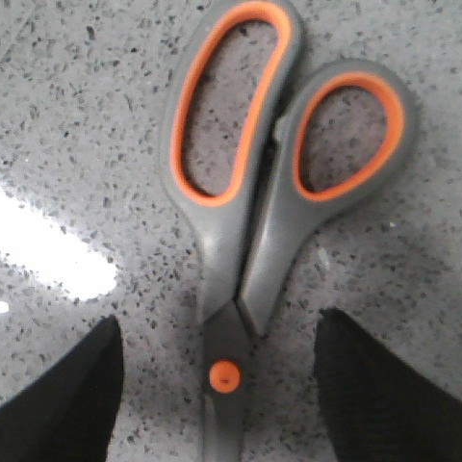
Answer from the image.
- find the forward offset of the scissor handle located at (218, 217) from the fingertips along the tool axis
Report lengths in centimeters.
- 3.9 cm.
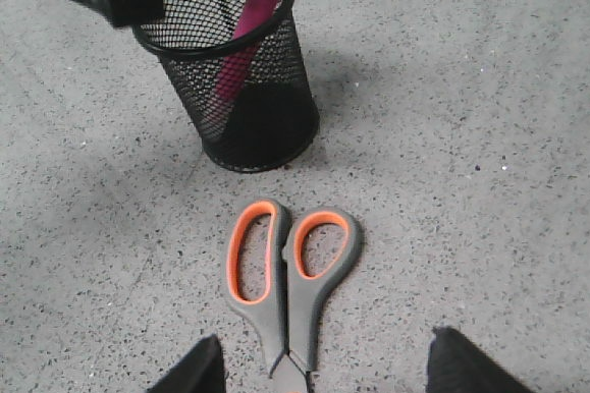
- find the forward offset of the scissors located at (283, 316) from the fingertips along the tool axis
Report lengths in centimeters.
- 12.7 cm.
